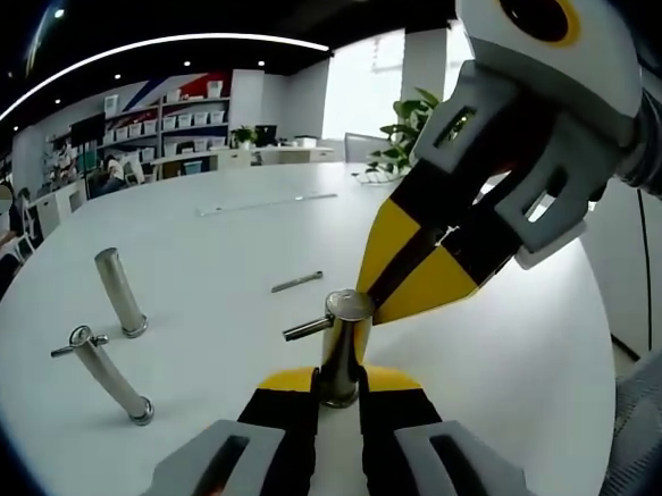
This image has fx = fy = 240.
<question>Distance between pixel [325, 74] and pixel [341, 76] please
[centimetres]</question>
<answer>I get 52.3 cm.</answer>
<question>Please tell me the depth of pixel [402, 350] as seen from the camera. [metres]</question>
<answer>It's 0.147 m away.</answer>
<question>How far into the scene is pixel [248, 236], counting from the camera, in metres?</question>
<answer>That's 0.296 m.</answer>
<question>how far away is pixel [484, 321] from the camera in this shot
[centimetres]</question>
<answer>The camera is 17.3 cm from pixel [484, 321].</answer>
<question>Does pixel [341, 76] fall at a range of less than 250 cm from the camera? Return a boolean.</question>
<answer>False</answer>
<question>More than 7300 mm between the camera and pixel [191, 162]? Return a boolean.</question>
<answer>False</answer>
